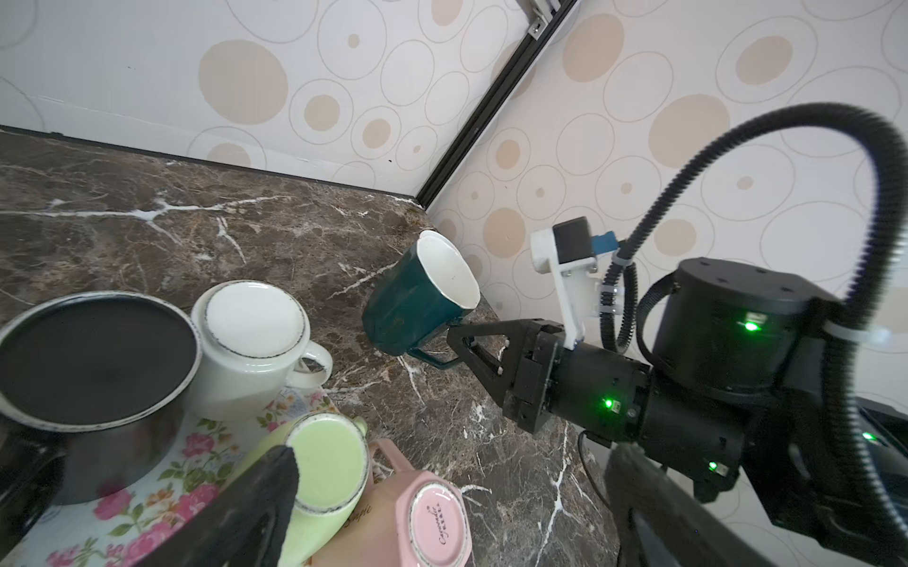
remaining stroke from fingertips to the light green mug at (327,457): 6.8cm.
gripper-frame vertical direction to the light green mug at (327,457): Down.
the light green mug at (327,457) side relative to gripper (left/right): Left.
